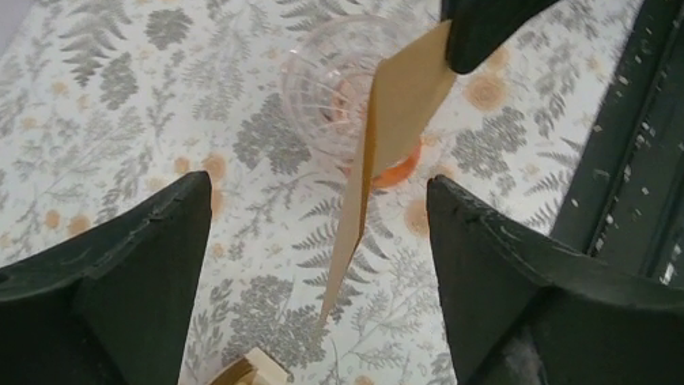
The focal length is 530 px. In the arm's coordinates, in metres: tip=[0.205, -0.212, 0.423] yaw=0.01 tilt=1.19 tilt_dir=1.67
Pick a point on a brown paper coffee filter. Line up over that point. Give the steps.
Brown paper coffee filter: pixel (412, 82)
Going straight down, the gripper lands at: (405, 261)
Gap right in the image ≈ 0.027 m
Gap up in the image ≈ 0.045 m
Image right, in the arm's axes = (cos(yaw), sin(yaw)) = (cos(0.01), sin(0.01)) = (1.000, 0.010)
Image up, in the arm's axes = (-sin(yaw), cos(yaw)) = (-0.010, 1.000)
Move = gap right × image right + gap up × image up = 0.027 × (1.000, 0.010) + 0.045 × (-0.010, 1.000) = (0.027, 0.045) m
Target = tip + move = (0.205, -0.212) + (0.027, 0.045) = (0.232, -0.167) m
Distance to move = √(0.027² + 0.045²) = 0.052 m
Already lined up (within 0.02 m)? 0.052 ≥ 0.02, so no
